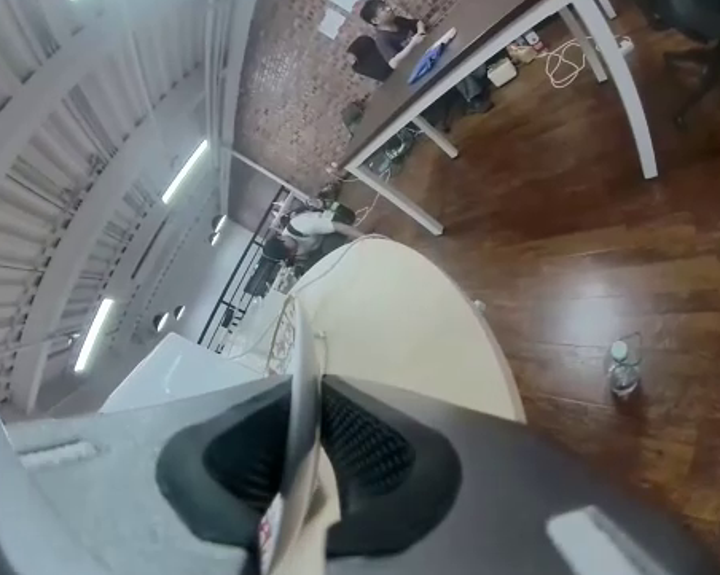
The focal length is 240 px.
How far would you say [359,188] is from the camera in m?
3.154

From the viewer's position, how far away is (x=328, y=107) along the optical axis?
8.901 ft

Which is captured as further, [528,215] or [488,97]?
[488,97]

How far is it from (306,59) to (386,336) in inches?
129.99

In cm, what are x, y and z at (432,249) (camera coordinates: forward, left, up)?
(145.3, -44.2, 22.5)

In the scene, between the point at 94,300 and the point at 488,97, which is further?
the point at 94,300

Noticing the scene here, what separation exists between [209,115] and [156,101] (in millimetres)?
968

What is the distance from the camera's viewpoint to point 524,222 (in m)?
0.982

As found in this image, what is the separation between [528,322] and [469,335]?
81.1 centimetres

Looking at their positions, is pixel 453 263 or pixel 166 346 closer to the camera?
pixel 166 346

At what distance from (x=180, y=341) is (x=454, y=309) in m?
0.439

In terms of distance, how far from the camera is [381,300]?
1.099 ft

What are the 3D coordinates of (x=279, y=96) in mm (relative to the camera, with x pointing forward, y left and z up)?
(2672, 1052, 2727)

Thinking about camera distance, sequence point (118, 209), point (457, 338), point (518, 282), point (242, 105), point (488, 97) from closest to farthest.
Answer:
1. point (457, 338)
2. point (518, 282)
3. point (488, 97)
4. point (118, 209)
5. point (242, 105)

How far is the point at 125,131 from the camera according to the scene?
157.2 centimetres

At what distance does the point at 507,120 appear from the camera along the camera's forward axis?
4.108 ft

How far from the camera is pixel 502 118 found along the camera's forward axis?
1.293m

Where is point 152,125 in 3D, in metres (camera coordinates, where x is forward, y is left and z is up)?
(1.830, 2.449, 1.952)

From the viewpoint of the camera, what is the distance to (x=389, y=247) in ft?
1.256

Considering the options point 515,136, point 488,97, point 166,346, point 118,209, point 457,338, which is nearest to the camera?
point 457,338

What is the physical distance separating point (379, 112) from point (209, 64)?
2763mm

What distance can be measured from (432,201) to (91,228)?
11.081 feet

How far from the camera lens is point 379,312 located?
32.4 centimetres
